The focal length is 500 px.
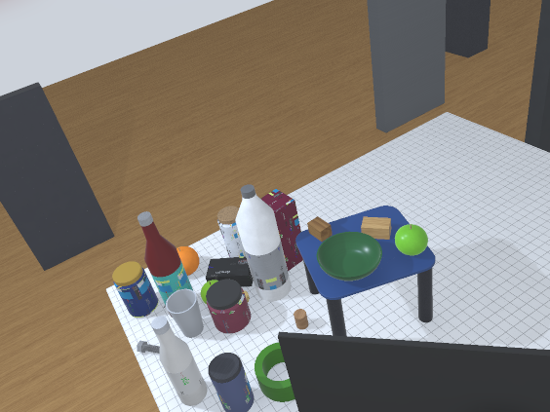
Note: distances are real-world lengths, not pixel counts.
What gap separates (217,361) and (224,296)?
0.620ft

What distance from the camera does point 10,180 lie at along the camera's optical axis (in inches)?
91.03

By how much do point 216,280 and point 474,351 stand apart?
0.789m

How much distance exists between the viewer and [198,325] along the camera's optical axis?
3.837ft

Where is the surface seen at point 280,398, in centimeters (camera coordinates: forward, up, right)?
(100.8, -38.4, 1.0)

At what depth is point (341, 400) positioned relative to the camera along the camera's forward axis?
704 mm

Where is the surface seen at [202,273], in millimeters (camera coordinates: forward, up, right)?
(1349, -182, -196)

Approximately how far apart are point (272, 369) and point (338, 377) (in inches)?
17.15

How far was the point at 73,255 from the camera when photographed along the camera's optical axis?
266.3cm

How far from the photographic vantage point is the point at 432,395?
65.1cm

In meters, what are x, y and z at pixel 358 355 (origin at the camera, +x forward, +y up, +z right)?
(0.631, -0.186, 0.102)

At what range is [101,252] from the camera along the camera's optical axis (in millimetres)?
2654

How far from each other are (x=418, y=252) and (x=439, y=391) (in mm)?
391

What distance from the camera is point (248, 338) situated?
115.3 cm

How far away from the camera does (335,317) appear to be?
101.5 cm

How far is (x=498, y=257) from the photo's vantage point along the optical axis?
121.0cm
